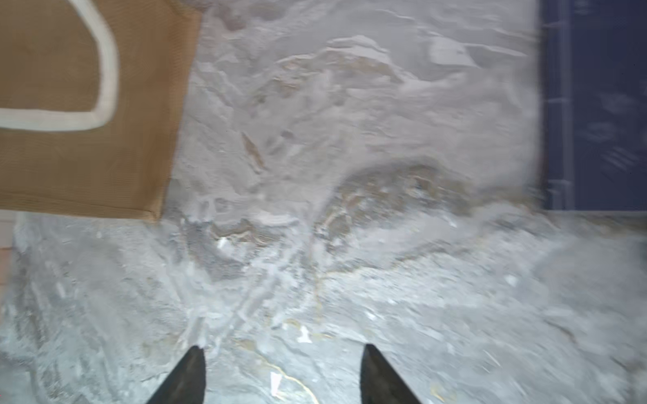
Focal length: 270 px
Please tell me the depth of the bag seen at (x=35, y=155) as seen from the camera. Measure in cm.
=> 19.6cm
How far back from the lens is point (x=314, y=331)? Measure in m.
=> 0.237m
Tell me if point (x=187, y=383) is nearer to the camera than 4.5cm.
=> no
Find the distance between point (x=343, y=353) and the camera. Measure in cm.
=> 22.7cm
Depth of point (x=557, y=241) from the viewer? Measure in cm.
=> 19.7cm
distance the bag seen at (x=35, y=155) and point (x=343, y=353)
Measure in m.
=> 0.297m
